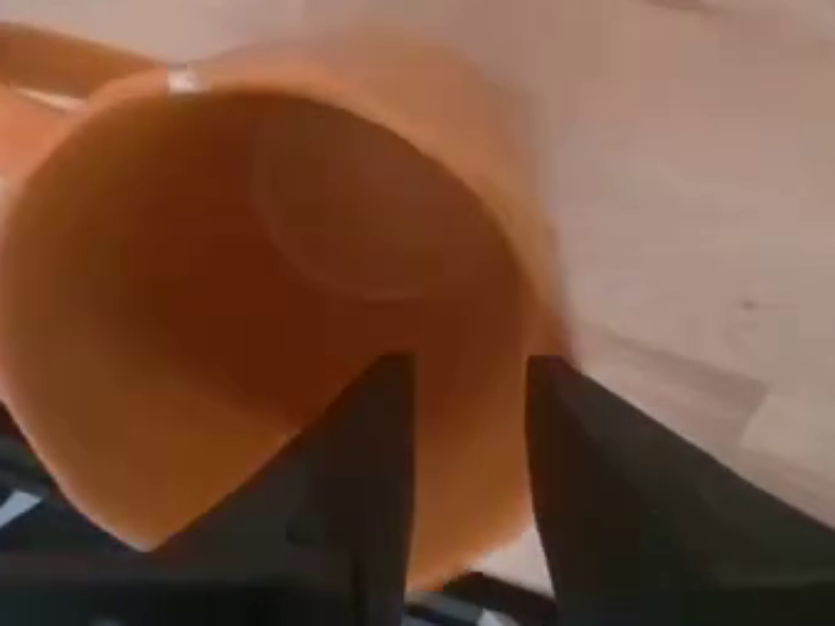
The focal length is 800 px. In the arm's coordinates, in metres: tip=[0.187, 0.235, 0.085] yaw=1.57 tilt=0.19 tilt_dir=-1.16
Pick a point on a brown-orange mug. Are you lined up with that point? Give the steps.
Brown-orange mug: at (296, 245)
Spot straight below the gripper: (515, 157)
Error right in the image ≈ -0.051 m
Error up in the image ≈ -0.018 m
Image right, in the arm's axes = (cos(yaw), sin(yaw)) = (cos(1.57), sin(1.57)) = (0.001, 1.000)
Image up, in the arm's axes = (-sin(yaw), cos(yaw)) = (-1.000, 0.001)
Move = error right × image right + error up × image up = -0.051 × (0.001, 1.000) + (-0.018) × (-1.000, 0.001) = (0.018, -0.051) m
Goal = tip + move = (0.187, 0.235) + (0.018, -0.051) = (0.205, 0.184) m
Distance to move = √(0.018² + (-0.051)²) = 0.054 m
Lined up (within 0.02 m)? 0.054 ≥ 0.02, so no
